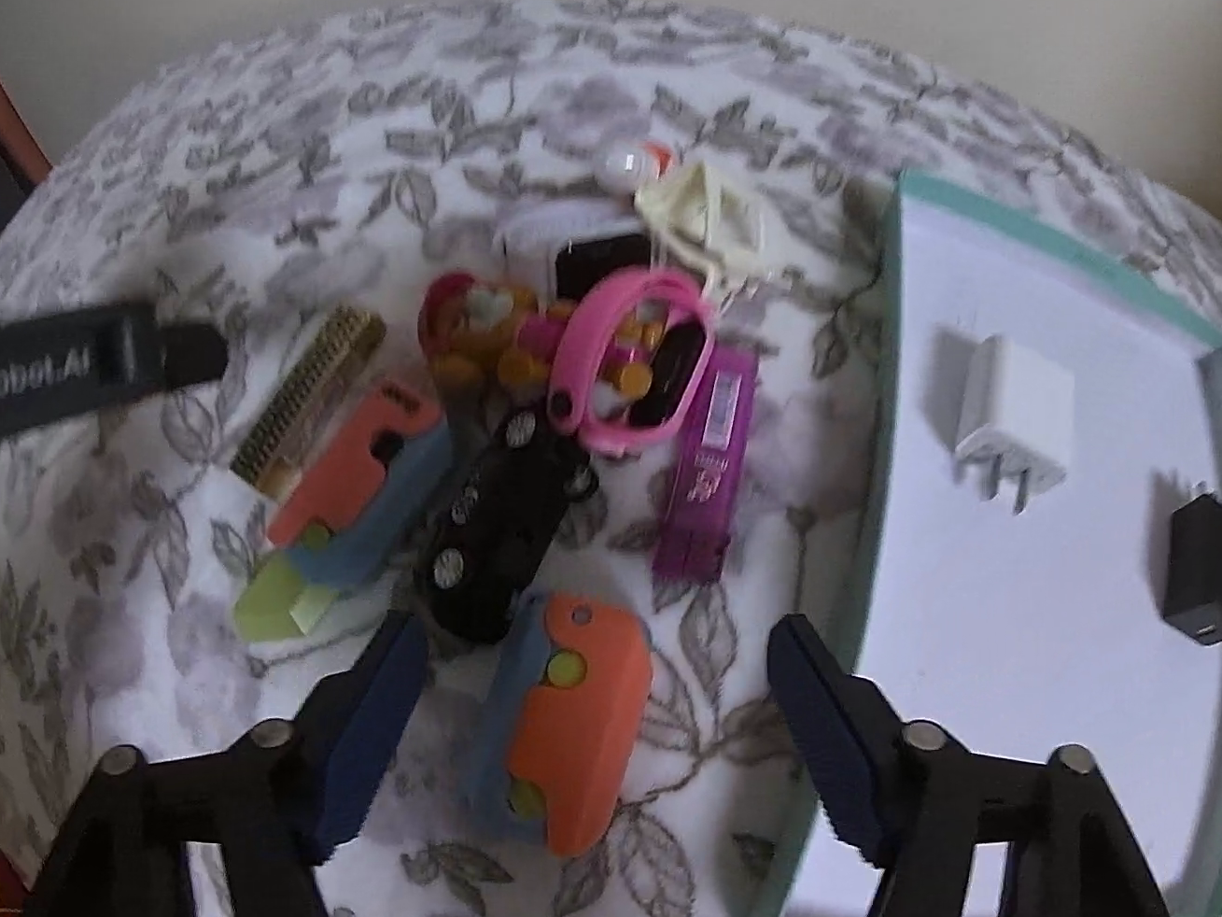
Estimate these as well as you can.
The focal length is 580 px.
Give an estimate of the overall length of the black toy car @ [498, 526]. Answer in cm. Round it.
Answer:
6
Can you measure the teal-rimmed white tray @ [894, 404] to the white charger @ [1011, 415]? Answer in cm. Round it.
Answer:
5
Guess how far the white charger @ [1011, 415] is from the lens. Answer in cm. Round it.
Answer:
15
What depth would a depth sensor at the camera report for the teal-rimmed white tray @ [894, 404]? Answer in cm. Round it.
Answer:
15
